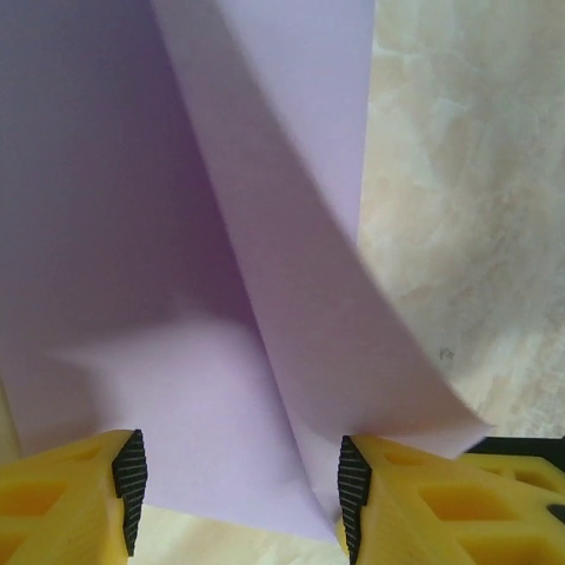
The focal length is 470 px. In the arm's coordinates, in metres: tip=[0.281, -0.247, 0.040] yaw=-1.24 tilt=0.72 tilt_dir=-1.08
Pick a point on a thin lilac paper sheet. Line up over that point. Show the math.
Thin lilac paper sheet: at (123, 308)
Spot straight below the gripper: (173, 400)
Error right in the picture ≈ -0.011 m
Error up in the picture ≈ 0.027 m
Picture right, in the arm's axes = (cos(yaw), sin(yaw)) = (cos(-1.24), sin(-1.24)) = (0.325, -0.946)
Picture up, in the arm's axes = (-sin(yaw), cos(yaw)) = (0.946, 0.325)
Move = error right × picture right + error up × picture up = -0.011 × (0.325, -0.946) + 0.027 × (0.946, 0.325) = (0.022, 0.019) m
Goal = tip + move = (0.281, -0.247) + (0.022, 0.019) = (0.303, -0.228) m
Distance to move = √(0.022² + 0.019²) = 0.029 m
Lined up already (within 0.02 m)? 0.029 ≥ 0.02, so no
